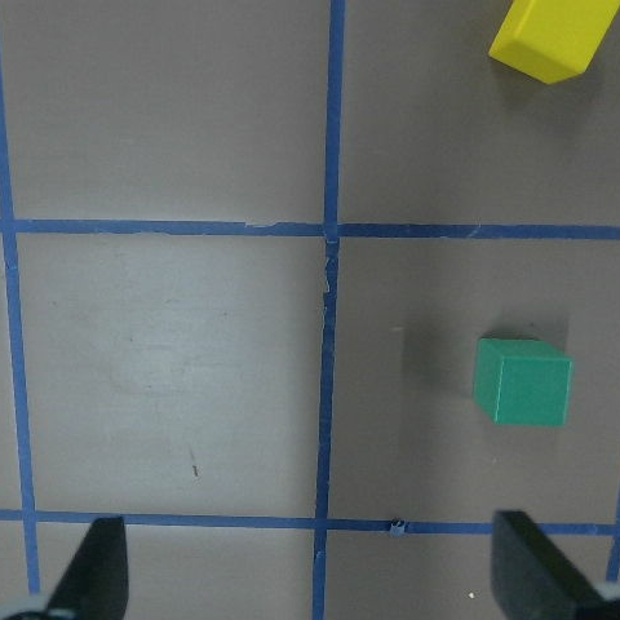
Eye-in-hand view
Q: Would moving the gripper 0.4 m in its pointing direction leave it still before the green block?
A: No.
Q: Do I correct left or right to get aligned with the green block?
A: That's right.
